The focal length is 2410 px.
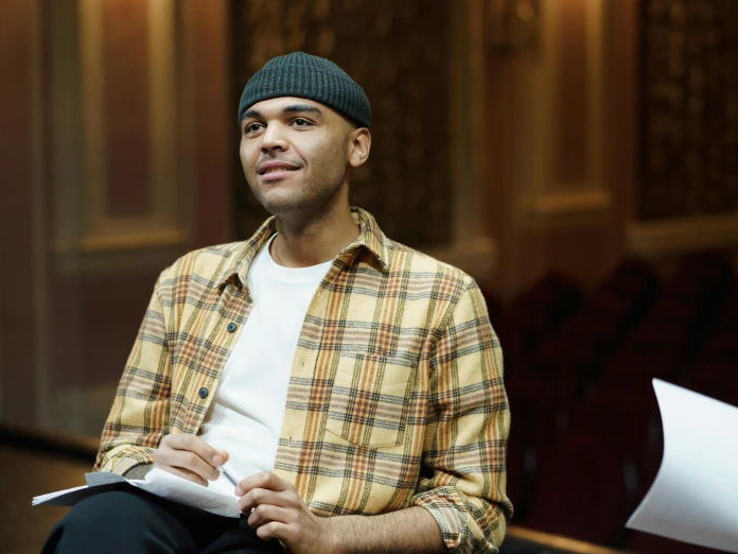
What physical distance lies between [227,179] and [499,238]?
301cm

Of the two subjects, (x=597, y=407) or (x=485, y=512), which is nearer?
(x=485, y=512)

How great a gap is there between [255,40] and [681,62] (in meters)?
5.95

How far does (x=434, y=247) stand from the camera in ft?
38.1

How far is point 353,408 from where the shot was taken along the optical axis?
2.92 m

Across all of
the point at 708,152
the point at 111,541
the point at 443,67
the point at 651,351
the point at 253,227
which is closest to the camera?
the point at 111,541

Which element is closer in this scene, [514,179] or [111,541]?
[111,541]

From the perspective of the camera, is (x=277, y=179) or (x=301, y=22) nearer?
(x=277, y=179)

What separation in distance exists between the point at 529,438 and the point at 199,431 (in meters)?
2.81

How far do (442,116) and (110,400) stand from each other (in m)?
3.16

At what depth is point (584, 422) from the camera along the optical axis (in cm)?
519

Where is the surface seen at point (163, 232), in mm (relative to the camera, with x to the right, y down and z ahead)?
(-779, -167, 9165)

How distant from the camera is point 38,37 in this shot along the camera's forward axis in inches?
333

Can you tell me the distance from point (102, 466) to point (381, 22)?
8016 millimetres

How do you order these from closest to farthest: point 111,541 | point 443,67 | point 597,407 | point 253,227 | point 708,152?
point 111,541 → point 597,407 → point 253,227 → point 443,67 → point 708,152

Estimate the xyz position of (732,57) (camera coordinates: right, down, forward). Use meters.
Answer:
(2.41, -1.46, 16.05)

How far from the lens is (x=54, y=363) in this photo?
876cm

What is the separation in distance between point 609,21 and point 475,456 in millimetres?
10835

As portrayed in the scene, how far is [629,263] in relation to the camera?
10.3 metres

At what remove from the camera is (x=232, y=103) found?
9.62m

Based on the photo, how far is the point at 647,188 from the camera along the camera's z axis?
1455 centimetres

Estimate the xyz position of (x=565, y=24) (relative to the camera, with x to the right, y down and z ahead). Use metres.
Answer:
(1.05, -1.35, 12.93)

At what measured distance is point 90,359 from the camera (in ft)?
29.3
